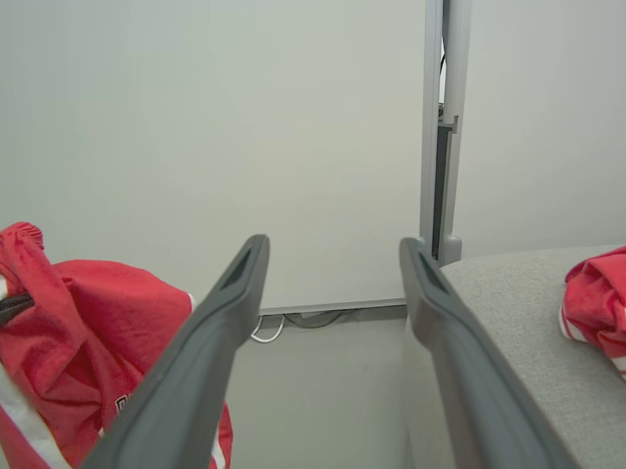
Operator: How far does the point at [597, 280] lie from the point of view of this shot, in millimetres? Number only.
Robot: 253
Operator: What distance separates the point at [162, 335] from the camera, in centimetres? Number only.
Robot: 25.5
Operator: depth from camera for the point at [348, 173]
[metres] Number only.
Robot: 0.681
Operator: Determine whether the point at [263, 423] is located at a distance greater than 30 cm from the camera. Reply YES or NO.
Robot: YES
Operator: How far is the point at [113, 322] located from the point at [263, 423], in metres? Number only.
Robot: 0.513
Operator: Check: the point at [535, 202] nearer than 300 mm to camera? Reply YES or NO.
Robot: NO
